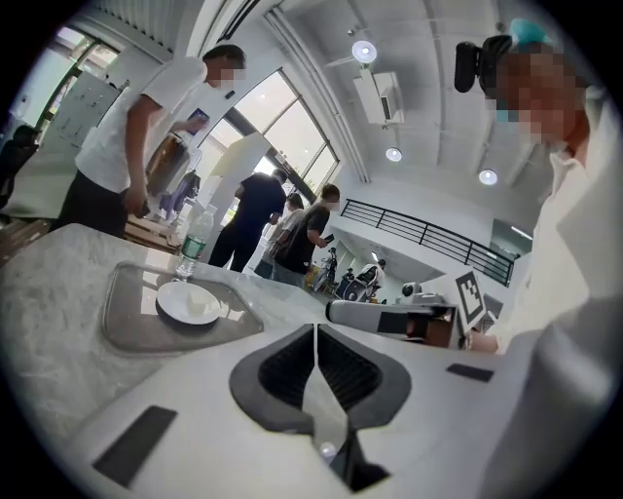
[request] Taking 0.8 metres as the threshold, is the spot at pixel (x=241, y=161) beyond it from the camera?
[reply] yes
[request] When you look at this photo, can you tell me which of the two, the spot at pixel (x=204, y=150) or the spot at pixel (x=418, y=204), is positioned farther away from the camera that took it?
[reply] the spot at pixel (x=418, y=204)
[request] Identify the one closer to the camera: the spot at pixel (x=276, y=138) or the spot at pixel (x=258, y=145).
[reply] the spot at pixel (x=258, y=145)
[request] How long would a straight line from the spot at pixel (x=276, y=138) to the spot at pixel (x=241, y=161) be?
[reply] approximately 2.43 metres
[request] the depth at the spot at pixel (x=373, y=227)?
[reply] approximately 4.57 metres
[request] Estimate the camera's range to the spot at pixel (x=400, y=146).
[reply] approximately 4.06 metres
[request] how far between the spot at pixel (x=258, y=145) and the spot at pixel (x=204, y=150)
[reply] approximately 1.76 metres
[request] Now find how far the spot at pixel (x=373, y=227) is from the spot at pixel (x=418, y=204).
[reply] approximately 1.76 metres
